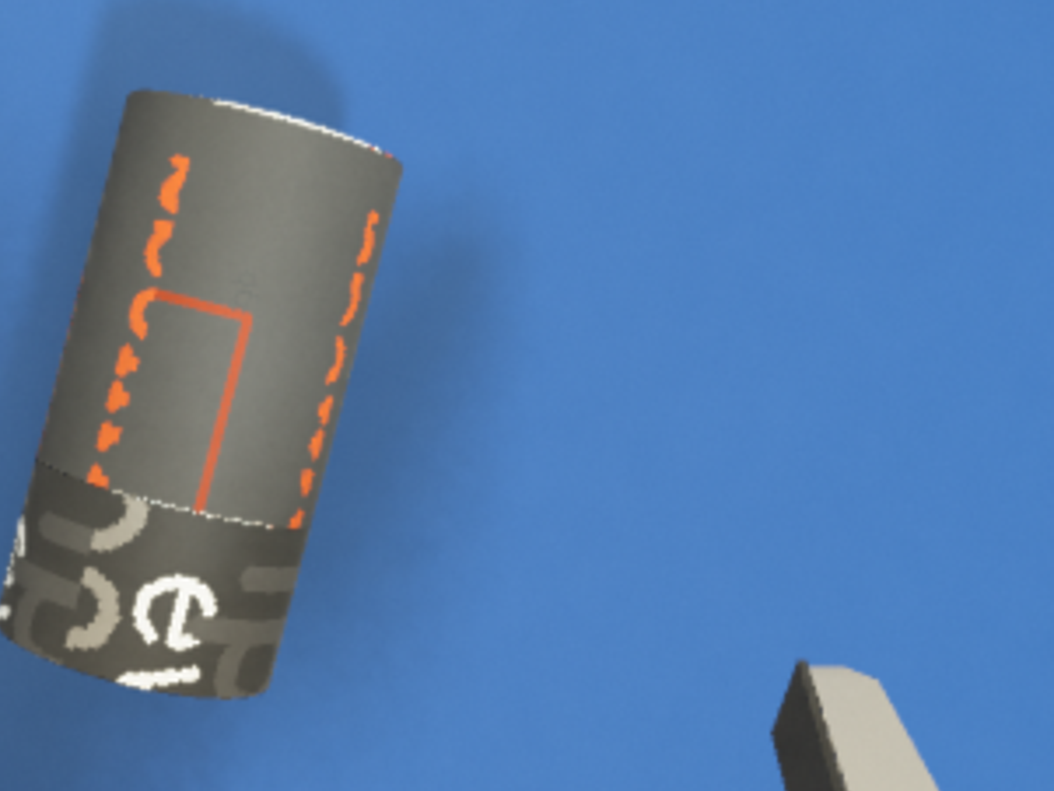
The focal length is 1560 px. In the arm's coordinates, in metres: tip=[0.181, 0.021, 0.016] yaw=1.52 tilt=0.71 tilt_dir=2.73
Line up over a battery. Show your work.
Battery: pixel (197, 397)
Going straight down, the gripper lands at: (227, 616)
Error right in the picture: about -0.003 m
Error up in the picture: about 0.019 m
Picture right, in the arm's axes = (cos(yaw), sin(yaw)) = (cos(1.52), sin(1.52)) = (0.051, 0.999)
Picture up, in the arm's axes = (-sin(yaw), cos(yaw)) = (-0.999, 0.051)
Move = error right * picture right + error up * picture up = -0.003 * (0.051, 0.999) + 0.019 * (-0.999, 0.051) = (-0.019, -0.002) m
Target = tip + move = (0.181, 0.021) + (-0.019, -0.002) = (0.162, 0.019) m
Distance to move = sqrt((-0.019)^2 + (-0.002)^2) = 0.019 m
Lined up before moving (within 0.02 m)? 0.019 < 0.02, so yes
